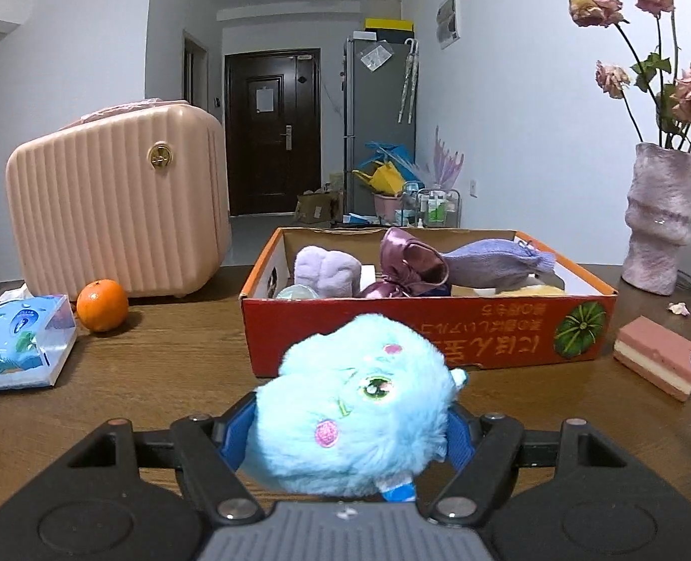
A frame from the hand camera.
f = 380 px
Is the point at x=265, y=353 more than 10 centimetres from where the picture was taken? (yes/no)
yes
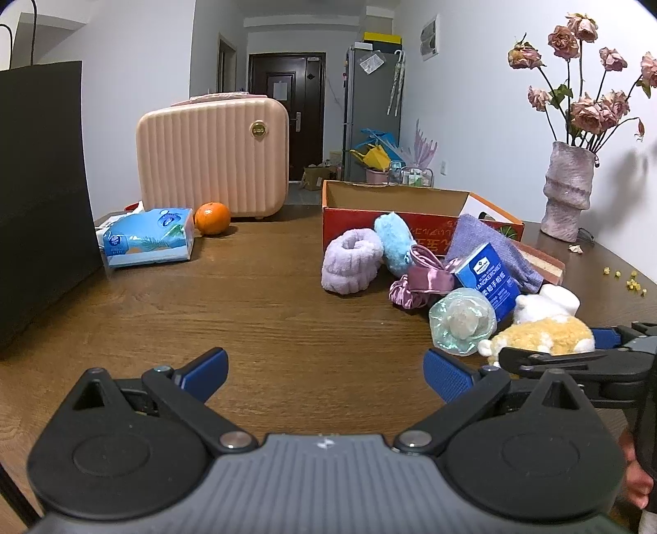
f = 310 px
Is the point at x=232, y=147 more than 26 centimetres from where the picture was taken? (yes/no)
yes
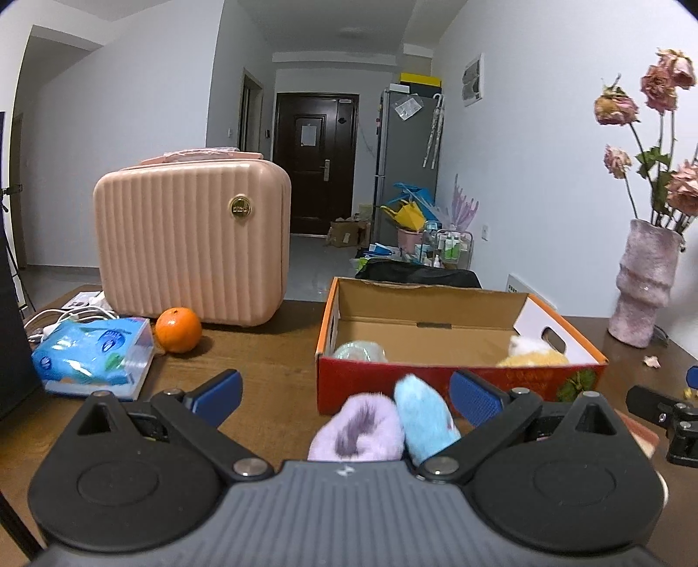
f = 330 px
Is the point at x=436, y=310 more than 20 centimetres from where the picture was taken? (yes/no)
yes
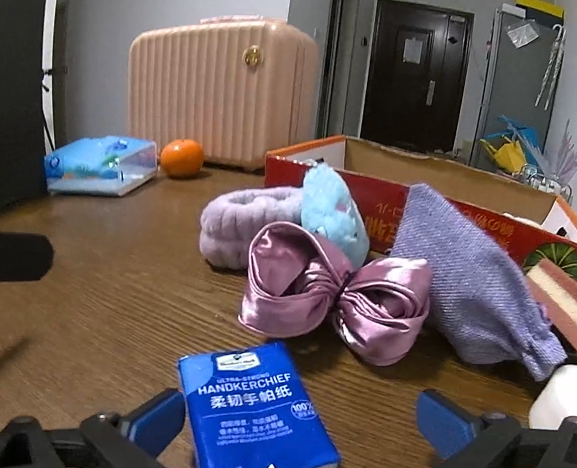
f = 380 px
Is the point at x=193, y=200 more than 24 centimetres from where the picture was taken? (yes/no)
yes
